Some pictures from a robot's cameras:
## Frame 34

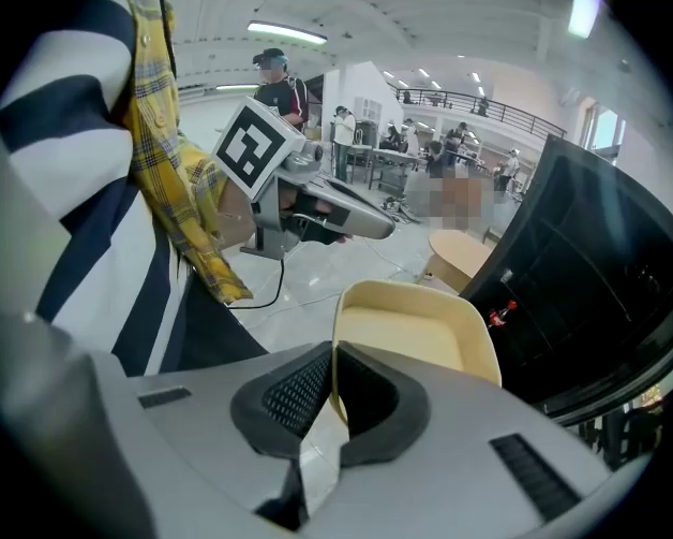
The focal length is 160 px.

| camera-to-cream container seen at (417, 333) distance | 14 cm. |
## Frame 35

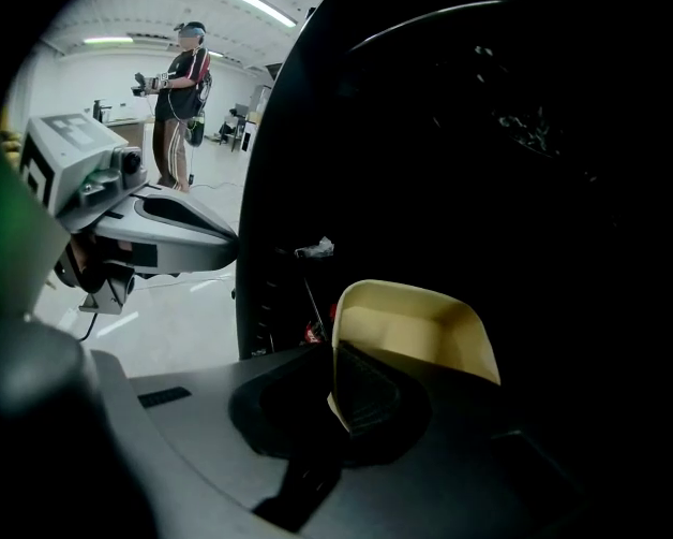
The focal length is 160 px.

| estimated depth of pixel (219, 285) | 81 cm. |
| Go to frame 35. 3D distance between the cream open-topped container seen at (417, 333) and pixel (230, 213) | 173 cm. |
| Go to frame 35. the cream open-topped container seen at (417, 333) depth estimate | 14 cm. |
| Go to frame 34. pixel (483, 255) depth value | 82 cm. |
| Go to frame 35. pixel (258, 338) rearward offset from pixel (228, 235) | 24 cm. |
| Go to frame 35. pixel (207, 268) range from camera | 10 cm. |
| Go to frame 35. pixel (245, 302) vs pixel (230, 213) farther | Pixel (230, 213). |
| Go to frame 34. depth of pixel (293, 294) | 107 cm. |
